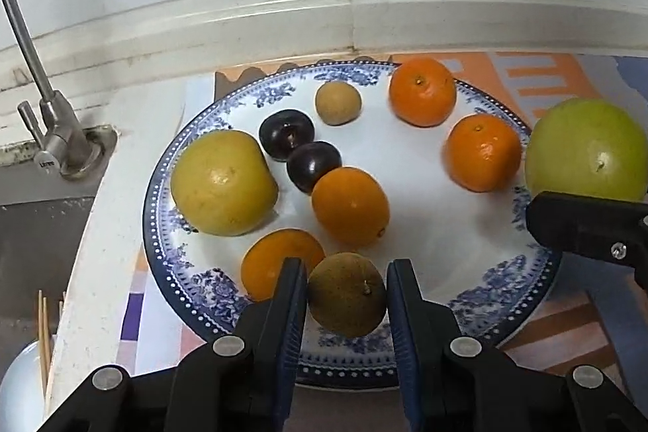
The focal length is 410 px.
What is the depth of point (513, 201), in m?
0.195
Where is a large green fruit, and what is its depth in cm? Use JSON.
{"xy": [588, 150], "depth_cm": 11.6}
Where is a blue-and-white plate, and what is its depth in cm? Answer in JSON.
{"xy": [192, 281], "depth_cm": 16.3}
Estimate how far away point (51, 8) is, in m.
0.261
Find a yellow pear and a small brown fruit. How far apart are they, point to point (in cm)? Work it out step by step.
Yellow pear: pixel (224, 183), depth ~ 16.6 cm
Small brown fruit: pixel (338, 103), depth ~ 23.9 cm
Difference in the image plane ~ 6.5 cm
Depth difference = 23.9 - 16.6 = 7.3 cm
Total distance = sqrt(difference in the image plane**2 + depth difference**2) = sqrt(6.5**2 + 7.3**2) = 9.8 cm
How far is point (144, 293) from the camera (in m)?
0.172
